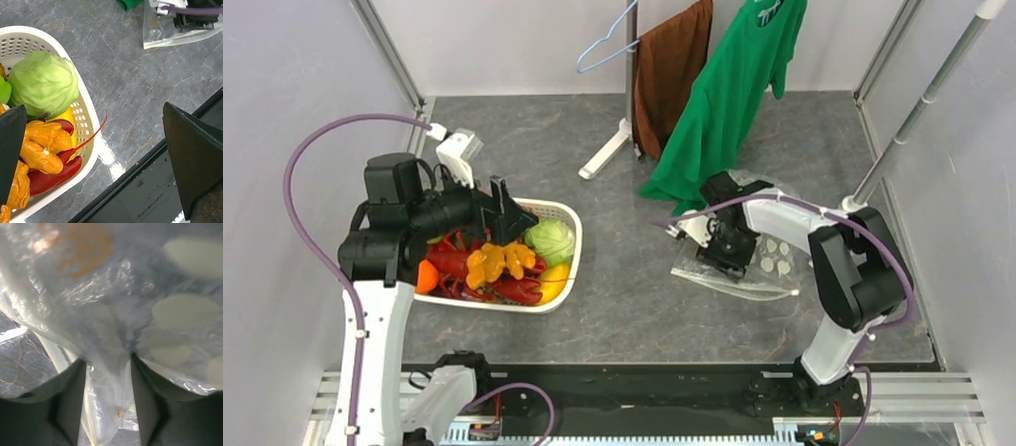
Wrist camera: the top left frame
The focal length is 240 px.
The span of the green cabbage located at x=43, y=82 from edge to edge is 3.3 inches.
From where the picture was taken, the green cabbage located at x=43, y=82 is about 10.8 inches away.
